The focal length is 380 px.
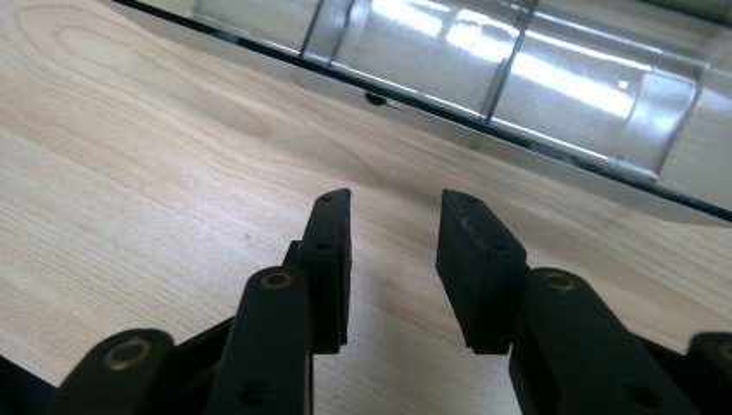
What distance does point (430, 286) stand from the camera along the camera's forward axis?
134 mm

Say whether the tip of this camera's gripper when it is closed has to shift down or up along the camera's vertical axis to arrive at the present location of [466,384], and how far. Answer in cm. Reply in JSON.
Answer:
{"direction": "down", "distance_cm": 5.4}

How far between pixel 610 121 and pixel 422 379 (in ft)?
0.359

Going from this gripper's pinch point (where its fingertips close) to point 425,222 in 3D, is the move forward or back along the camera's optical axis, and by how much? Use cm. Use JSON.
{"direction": "forward", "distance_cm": 2.1}

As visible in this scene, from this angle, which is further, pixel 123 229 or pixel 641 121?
pixel 123 229

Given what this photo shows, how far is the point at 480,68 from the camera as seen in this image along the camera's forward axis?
0.424ft

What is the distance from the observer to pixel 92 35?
153 mm

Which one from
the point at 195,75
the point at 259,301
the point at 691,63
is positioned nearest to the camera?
the point at 259,301

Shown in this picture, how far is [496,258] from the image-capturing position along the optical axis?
7.3 centimetres

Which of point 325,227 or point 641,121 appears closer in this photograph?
point 325,227

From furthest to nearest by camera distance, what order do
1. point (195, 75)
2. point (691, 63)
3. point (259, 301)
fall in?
1. point (195, 75)
2. point (691, 63)
3. point (259, 301)

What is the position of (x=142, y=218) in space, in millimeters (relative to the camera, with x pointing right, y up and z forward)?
(-89, -4, 150)

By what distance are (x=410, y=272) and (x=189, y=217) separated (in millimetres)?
88

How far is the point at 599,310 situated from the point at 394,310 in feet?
0.266

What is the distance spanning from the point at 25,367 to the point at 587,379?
21.2 cm

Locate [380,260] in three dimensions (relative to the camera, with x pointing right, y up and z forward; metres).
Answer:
(0.006, -0.019, 0.136)

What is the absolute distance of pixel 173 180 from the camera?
148mm

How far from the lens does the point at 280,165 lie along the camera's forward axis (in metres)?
0.141

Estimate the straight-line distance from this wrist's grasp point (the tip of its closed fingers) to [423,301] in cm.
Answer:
3.5

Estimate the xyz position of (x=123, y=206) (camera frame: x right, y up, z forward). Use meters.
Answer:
(-0.098, 0.001, 0.151)

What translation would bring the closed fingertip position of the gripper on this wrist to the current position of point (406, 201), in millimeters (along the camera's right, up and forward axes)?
(6, 11, 22)

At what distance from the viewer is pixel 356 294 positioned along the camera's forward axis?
0.138 meters

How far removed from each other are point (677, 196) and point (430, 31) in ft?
0.322

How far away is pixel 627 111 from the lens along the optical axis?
0.401ft

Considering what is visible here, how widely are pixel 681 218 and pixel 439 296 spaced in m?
0.082

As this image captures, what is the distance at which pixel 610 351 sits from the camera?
2.11 inches

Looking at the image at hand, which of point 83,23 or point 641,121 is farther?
point 83,23
